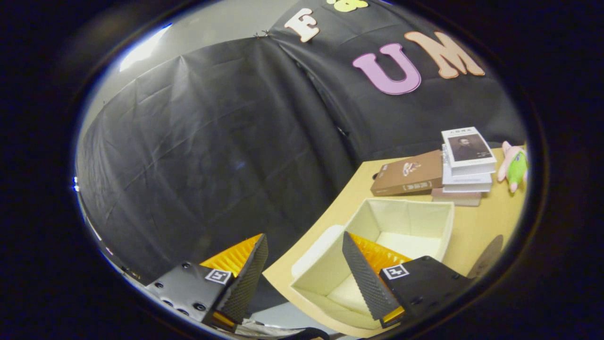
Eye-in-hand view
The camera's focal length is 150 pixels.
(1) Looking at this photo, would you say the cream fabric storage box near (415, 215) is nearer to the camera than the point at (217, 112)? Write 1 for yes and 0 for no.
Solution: 1
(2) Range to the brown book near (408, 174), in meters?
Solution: Roughly 0.463 meters
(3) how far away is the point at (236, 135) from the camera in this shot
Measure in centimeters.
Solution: Roughly 64.2 centimeters
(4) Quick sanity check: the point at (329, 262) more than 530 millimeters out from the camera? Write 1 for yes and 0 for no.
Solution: 0
